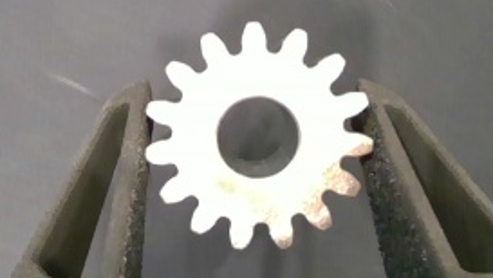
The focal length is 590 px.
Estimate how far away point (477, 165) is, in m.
0.167
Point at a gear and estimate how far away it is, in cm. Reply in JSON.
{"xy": [255, 73], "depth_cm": 10.4}
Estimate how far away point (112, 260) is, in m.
0.077
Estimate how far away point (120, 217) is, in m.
0.085
